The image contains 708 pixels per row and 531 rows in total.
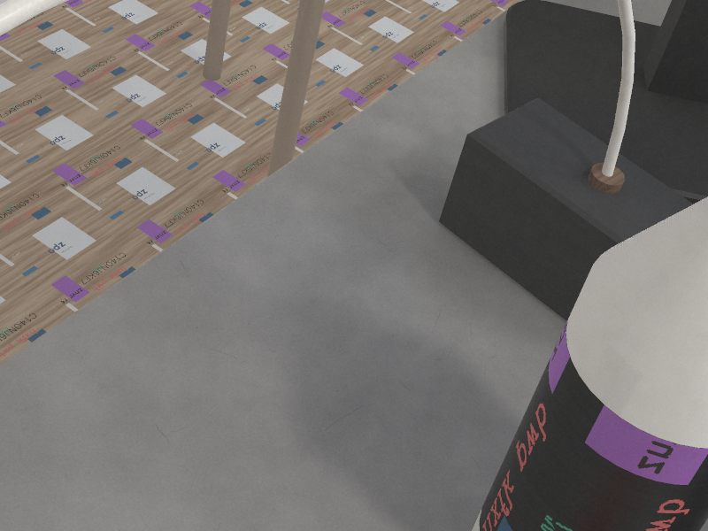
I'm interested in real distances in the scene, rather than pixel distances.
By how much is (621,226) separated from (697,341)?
0.619 ft

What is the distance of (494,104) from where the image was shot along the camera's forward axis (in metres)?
0.671

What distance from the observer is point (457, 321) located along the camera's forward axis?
0.540m

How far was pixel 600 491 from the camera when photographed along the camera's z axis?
0.374 metres

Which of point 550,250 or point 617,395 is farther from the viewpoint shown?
point 550,250

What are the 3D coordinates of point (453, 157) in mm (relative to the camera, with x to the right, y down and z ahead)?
(52, -56, 628)

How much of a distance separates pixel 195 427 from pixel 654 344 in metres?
0.200

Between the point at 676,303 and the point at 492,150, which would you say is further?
the point at 492,150

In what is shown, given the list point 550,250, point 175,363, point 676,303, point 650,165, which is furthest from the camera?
point 650,165

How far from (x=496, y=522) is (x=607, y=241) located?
14.9 centimetres

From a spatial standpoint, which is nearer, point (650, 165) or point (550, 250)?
point (550, 250)

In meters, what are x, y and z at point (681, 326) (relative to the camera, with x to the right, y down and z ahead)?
(0.091, 0.017, 0.336)

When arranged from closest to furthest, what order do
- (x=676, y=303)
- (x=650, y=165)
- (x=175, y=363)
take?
(x=676, y=303), (x=175, y=363), (x=650, y=165)

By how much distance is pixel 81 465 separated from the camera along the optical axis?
446mm

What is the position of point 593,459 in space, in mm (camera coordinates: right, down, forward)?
(73, 59, 369)

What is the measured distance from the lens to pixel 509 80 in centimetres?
67.5

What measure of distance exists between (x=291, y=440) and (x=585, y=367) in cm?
15.2

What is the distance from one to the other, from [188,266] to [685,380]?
0.258 m

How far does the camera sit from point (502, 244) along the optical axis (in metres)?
0.561

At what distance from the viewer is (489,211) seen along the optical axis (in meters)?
0.558

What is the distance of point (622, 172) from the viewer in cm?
54.7

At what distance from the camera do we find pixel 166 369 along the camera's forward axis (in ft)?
1.598

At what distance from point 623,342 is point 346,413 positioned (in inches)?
6.67
